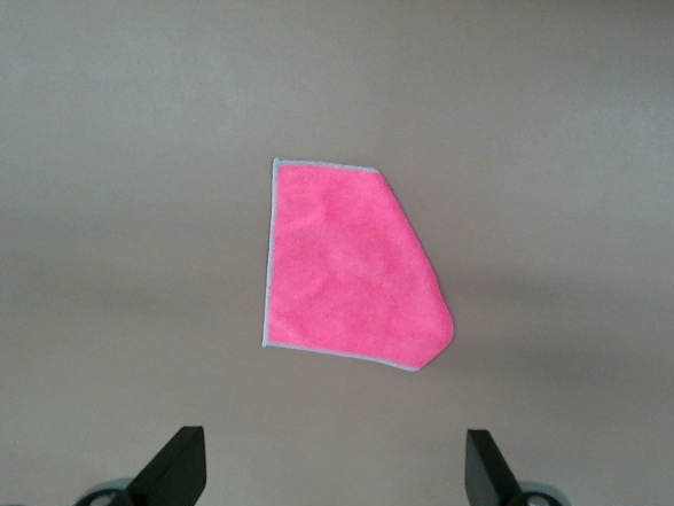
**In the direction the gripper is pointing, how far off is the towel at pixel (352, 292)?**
38.4cm

